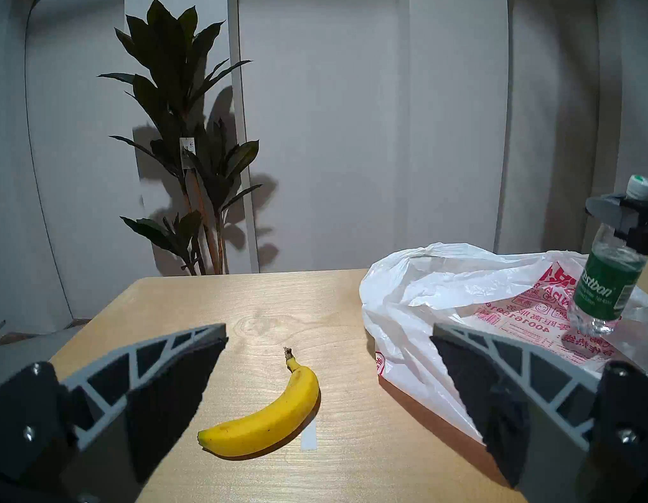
Q1. What's the distance between the surface at (436, 73) and the bottle at (607, 280)?
[a] 283 cm
[b] 96 cm
[c] 197 cm
[d] 138 cm
A1. d

Q2. Please estimate how far the surface at (264, 169) lies from the banana at (269, 416).
[a] 151 cm
[b] 282 cm
[c] 528 cm
A2. a

Q3. The banana at (269, 416) — depth?
[a] 53 cm
[b] 107 cm
[c] 26 cm
A3. c

Q4. Need depth of the bottle at (607, 280) from the camera.
[a] 27 cm
[b] 97 cm
[c] 15 cm
[d] 51 cm
A4. a

Q5. distance from camera to the surface at (264, 169)?
[a] 732 cm
[b] 345 cm
[c] 77 cm
[d] 163 cm
A5. d

Q6. depth check: the surface at (436, 73) vs the surface at (555, 367), which is farther
[a] the surface at (555, 367)
[b] the surface at (436, 73)
A6. b

